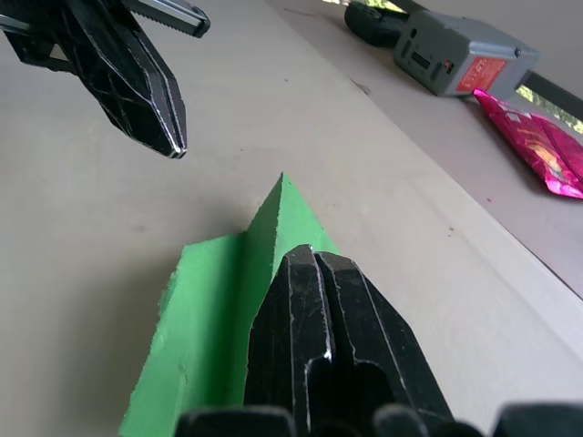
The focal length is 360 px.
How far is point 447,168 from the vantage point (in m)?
0.313

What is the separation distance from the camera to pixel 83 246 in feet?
0.532

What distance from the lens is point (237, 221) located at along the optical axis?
19.8 centimetres

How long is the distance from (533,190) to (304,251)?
33.0cm

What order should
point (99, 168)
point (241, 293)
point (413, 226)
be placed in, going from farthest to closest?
1. point (413, 226)
2. point (99, 168)
3. point (241, 293)

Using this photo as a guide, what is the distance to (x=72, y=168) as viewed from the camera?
0.192 metres

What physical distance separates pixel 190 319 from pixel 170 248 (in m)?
0.052

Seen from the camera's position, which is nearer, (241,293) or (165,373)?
(165,373)

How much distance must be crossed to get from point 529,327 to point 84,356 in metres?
0.223

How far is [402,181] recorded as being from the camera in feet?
0.910

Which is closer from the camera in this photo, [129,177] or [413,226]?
[129,177]

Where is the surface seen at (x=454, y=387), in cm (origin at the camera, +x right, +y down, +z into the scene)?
(7.3, 7.7, 16.0)

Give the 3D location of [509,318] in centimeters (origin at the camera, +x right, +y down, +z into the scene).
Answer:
(12.4, 5.8, 20.2)

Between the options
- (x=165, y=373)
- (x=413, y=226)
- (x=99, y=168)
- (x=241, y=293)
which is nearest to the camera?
(x=165, y=373)

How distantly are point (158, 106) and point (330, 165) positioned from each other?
0.516 feet

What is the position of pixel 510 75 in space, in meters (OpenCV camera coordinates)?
(0.289, -0.187, 0.465)

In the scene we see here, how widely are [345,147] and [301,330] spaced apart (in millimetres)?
245

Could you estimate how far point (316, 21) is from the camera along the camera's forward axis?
523mm

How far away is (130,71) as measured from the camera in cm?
12.8

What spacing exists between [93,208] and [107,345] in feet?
0.246

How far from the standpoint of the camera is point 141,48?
0.136 m

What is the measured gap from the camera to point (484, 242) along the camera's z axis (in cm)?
24.8

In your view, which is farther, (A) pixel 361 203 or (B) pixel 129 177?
(A) pixel 361 203
